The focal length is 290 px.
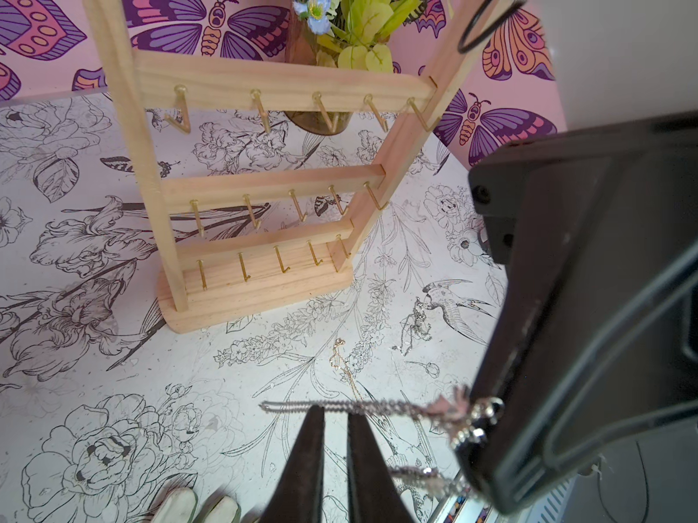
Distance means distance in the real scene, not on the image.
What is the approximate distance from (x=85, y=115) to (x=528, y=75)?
748mm

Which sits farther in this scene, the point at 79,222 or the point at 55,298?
the point at 79,222

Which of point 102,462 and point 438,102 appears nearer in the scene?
point 438,102

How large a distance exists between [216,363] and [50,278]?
199mm

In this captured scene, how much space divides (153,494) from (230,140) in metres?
0.445

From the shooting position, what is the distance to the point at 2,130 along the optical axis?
1.171 feet

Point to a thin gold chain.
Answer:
[342, 365]

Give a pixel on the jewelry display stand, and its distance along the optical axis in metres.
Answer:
(268,184), 0.244 metres

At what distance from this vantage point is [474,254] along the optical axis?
566mm

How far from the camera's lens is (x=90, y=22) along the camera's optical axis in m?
0.111

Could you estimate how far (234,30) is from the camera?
21.00 inches

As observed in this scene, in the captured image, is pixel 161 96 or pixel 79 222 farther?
pixel 79 222

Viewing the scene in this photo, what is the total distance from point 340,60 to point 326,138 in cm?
18.0

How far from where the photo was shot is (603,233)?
0.071 meters

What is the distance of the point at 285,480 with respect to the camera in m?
0.066

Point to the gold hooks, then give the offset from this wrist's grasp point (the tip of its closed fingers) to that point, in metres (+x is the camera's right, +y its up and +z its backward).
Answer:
(257, 98), offset (-0.051, 0.139, -0.074)

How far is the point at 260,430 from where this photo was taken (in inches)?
12.67

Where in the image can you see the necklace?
[386,404]

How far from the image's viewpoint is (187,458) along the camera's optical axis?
0.289 m

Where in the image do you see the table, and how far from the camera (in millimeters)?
[128, 362], 304 millimeters

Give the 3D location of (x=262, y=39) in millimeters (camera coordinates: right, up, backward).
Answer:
(-176, 422, -581)

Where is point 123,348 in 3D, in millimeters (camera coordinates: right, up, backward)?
(-242, -87, -308)
